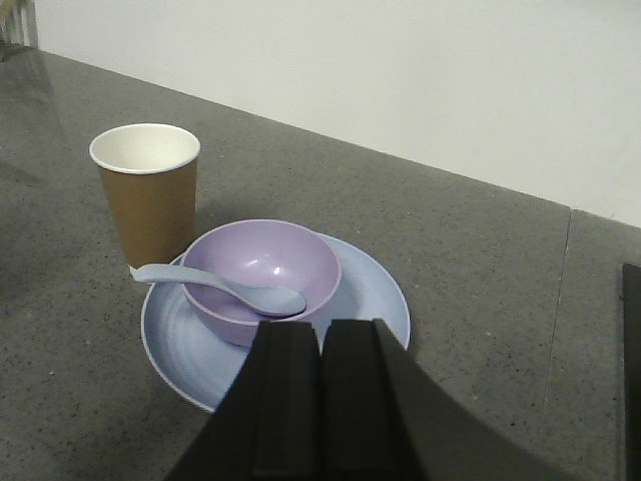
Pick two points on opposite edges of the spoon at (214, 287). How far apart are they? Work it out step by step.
True span ≈ 14.9 cm
Opposite edges: (134, 271), (304, 307)
Span in the image = √((304 − 134)² + (307 − 271)²) = 174 px
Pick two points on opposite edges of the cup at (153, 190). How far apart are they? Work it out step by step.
True span ≈ 7.4 cm
Opposite edges: (110, 205), (195, 177)
Span in the image = √((195 − 110)² + (205 − 177)²) = 89 px
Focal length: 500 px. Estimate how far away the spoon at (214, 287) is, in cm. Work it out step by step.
Distance from the camera = focal length × true span ÷ span in the image = 500 × 14.9 ÷ 174 = 42.8 cm
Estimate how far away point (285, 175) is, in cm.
66.6
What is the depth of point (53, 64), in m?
0.92
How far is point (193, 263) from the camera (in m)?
0.42
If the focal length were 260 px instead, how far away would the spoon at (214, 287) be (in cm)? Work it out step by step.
Distance from the camera = focal length × true span ÷ span in the image = 260 × 14.9 ÷ 174 = 22.3 cm
